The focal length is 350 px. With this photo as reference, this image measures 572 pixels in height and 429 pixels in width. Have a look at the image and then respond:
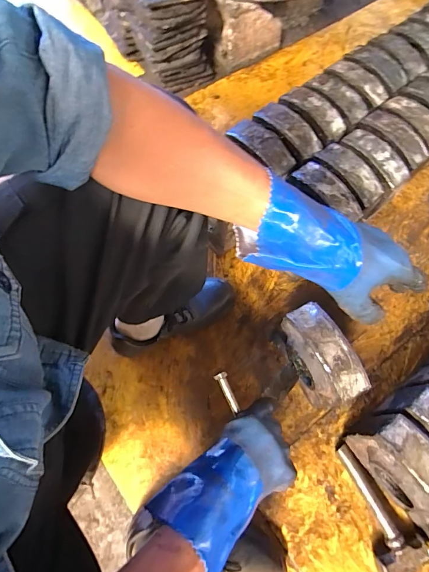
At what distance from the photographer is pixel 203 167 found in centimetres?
32.1

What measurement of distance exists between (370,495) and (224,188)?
26.42 inches

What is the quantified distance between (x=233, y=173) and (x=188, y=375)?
555 mm

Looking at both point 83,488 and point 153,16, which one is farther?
point 153,16

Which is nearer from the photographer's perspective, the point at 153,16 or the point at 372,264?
the point at 372,264

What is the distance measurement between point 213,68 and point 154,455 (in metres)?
1.129

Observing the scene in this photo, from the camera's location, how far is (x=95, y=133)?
0.286 meters

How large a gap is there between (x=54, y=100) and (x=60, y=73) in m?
0.019

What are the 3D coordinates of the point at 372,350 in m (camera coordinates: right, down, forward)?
(0.363, 0.146, 0.793)

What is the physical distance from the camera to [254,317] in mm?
832

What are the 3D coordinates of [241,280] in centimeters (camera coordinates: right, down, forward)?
(6.8, -1.4, 86.1)

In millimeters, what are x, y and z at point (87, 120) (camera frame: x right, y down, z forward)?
(-96, -127, 272)

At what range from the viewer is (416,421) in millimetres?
584

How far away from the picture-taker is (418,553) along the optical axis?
62.8cm

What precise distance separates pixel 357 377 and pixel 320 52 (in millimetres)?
1077

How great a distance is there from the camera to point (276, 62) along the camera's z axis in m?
1.104

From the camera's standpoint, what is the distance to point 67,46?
0.817 ft

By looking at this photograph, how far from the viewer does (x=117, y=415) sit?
0.756 metres

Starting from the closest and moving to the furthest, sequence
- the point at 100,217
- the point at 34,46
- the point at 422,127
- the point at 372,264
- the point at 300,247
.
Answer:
the point at 34,46, the point at 300,247, the point at 372,264, the point at 100,217, the point at 422,127

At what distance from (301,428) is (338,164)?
0.570 m

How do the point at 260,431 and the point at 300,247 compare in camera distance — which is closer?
the point at 300,247

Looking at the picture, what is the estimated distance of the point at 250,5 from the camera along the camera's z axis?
3.024 feet

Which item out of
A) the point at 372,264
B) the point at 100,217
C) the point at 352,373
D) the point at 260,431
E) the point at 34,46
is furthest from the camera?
the point at 352,373
